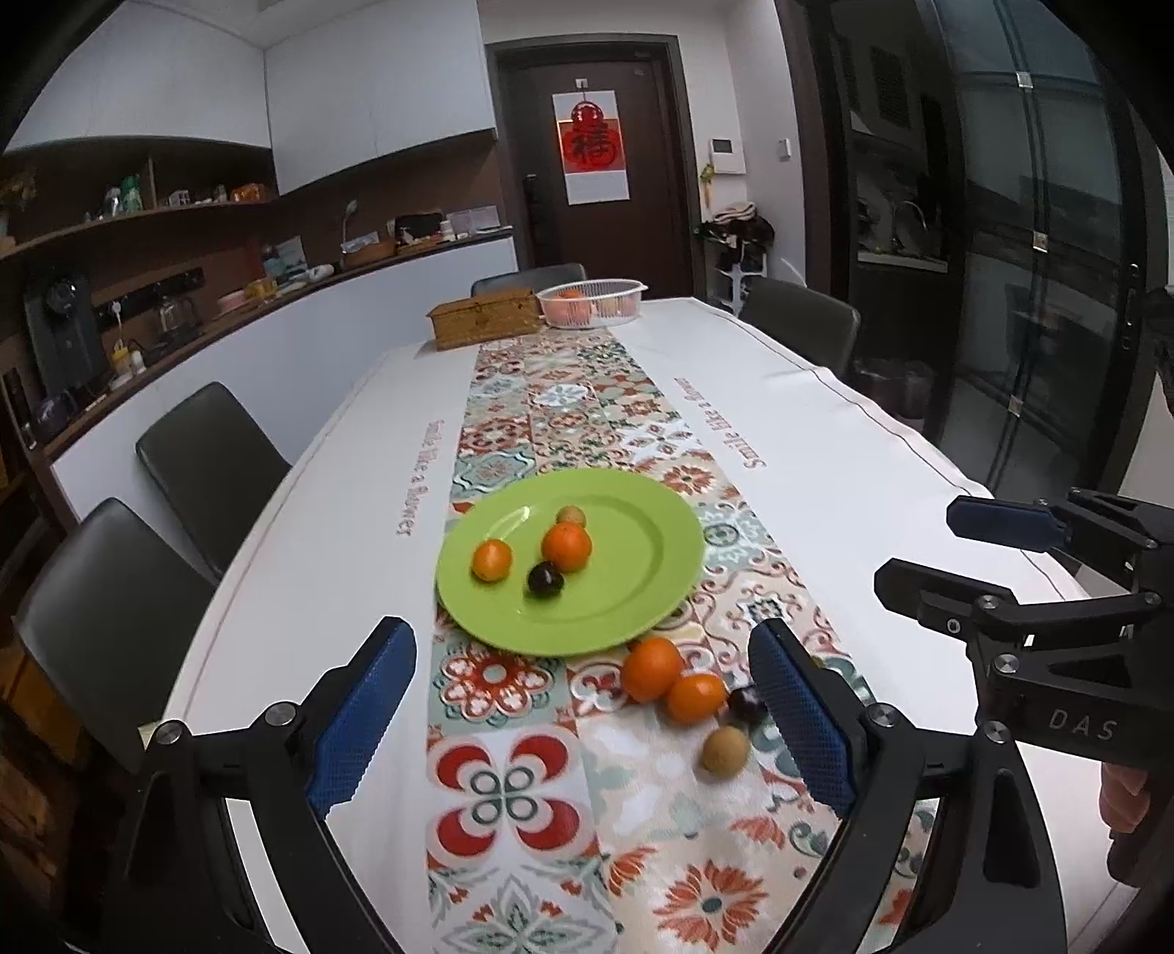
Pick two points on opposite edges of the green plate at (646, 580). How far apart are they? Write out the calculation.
Physical span ≈ 21.6 cm
Edge pixels: (437, 596), (702, 530)
Apparent span = sqrt((702 - 437)^2 + (596 - 530)^2) = 273 px
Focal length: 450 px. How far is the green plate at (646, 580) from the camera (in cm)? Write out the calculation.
Depth = focal length * physical span / apparent span = 450 * 21.6 / 273 = 35.6 cm
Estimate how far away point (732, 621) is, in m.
0.30
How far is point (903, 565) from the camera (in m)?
0.12
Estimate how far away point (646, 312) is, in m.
1.05
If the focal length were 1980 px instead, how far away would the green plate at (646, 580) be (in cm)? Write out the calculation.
Depth = focal length * physical span / apparent span = 1980 * 21.6 / 273 = 156.7 cm
